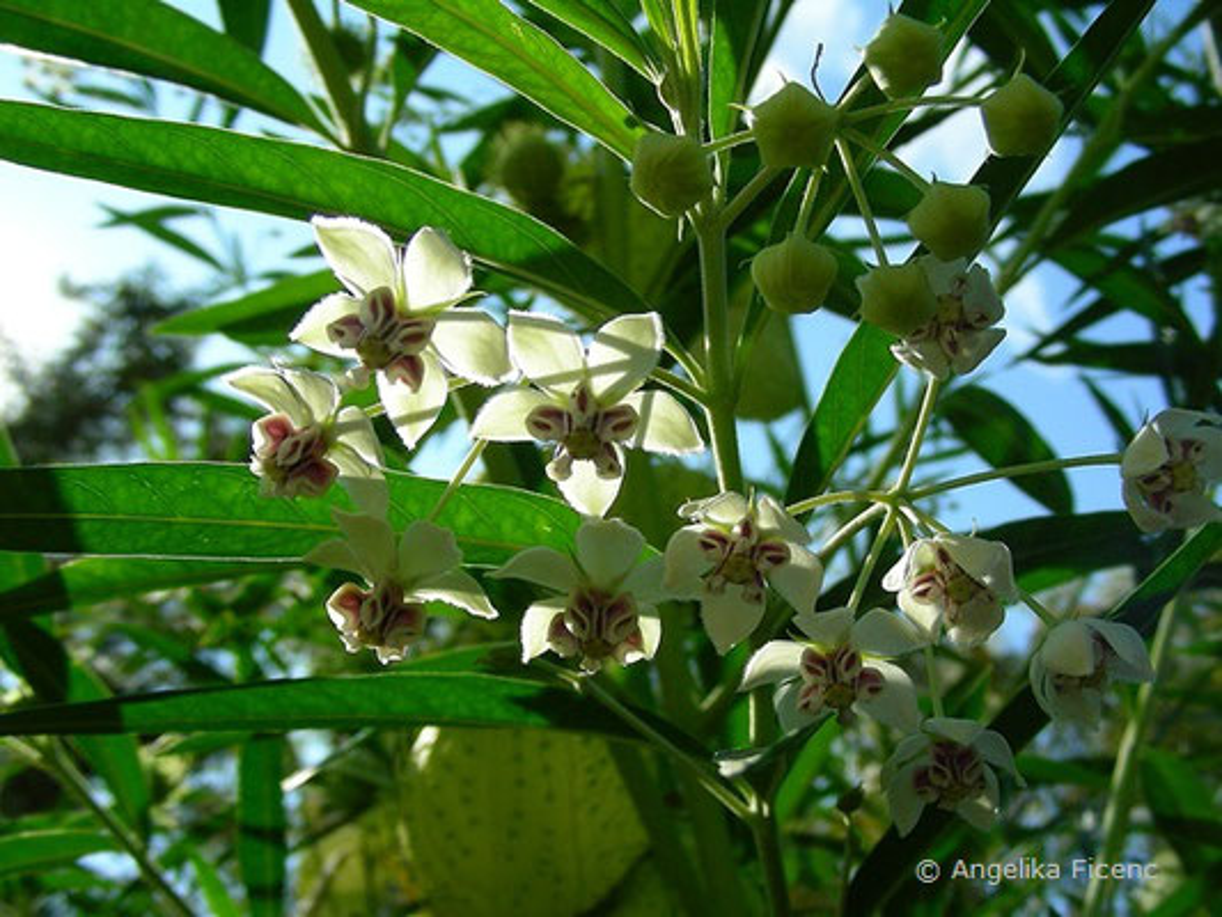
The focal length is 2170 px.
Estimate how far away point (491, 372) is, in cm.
16.9
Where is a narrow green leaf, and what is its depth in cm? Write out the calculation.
Location: (842, 411)
Endpoints: (796, 500), (881, 331)
Apparent size = √((881 − 796)² + (500 − 331)²) = 189 px
True size ≈ 1.7 cm
Depth = focal length × true size ÷ apparent size = 2170 × 1.7 ÷ 189 = 19.5 cm
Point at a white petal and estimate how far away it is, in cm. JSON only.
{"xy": [418, 402], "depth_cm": 17.3}
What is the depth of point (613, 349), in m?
0.167
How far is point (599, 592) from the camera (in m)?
0.168
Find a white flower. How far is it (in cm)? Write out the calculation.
Location: (402, 319)
Endpoints: (319, 216), (480, 383)
Apparent size = √((480 − 319)² + (383 − 216)²) = 232 px
True size ≈ 1.8 cm
Depth = focal length × true size ÷ apparent size = 2170 × 1.8 ÷ 232 = 16.8 cm
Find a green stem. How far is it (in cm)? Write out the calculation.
Location: (1014, 473)
Endpoints: (909, 491), (1119, 455)
Apparent size = √((1119 − 909)² + (491 − 455)²) = 213 px
True size ≈ 1.7 cm
Depth = focal length × true size ÷ apparent size = 2170 × 1.7 ÷ 213 = 17.3 cm
